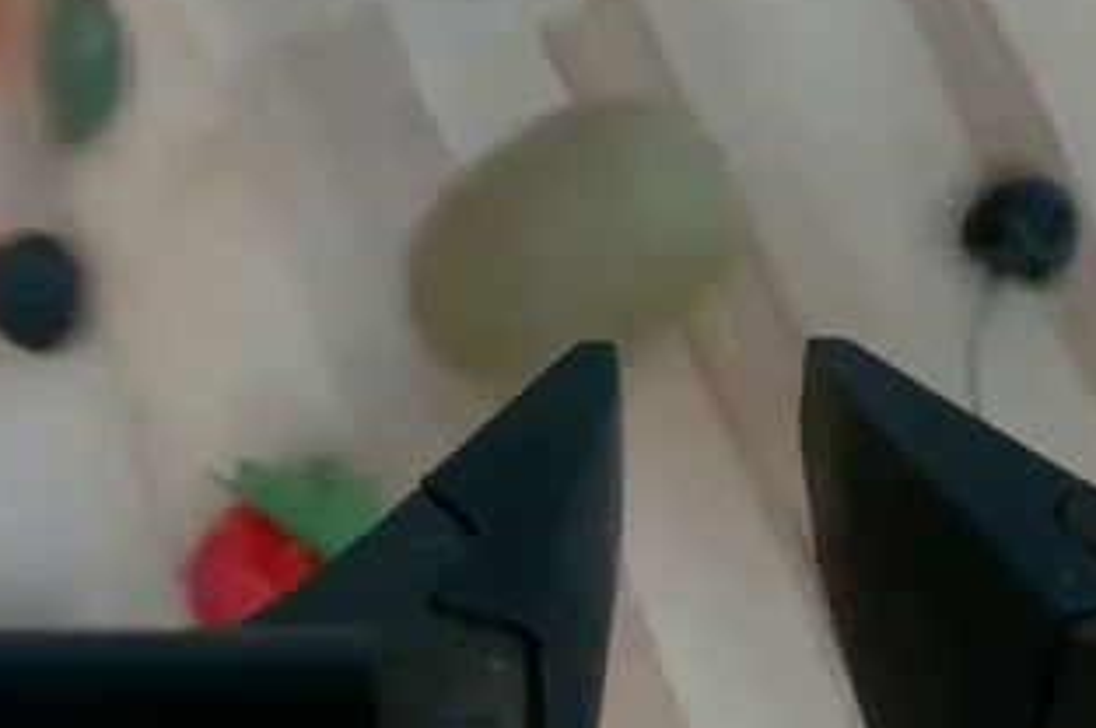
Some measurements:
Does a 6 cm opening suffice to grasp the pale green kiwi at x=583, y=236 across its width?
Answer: yes
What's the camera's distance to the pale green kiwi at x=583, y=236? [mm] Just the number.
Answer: 217
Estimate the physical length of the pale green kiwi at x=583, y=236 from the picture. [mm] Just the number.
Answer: 69
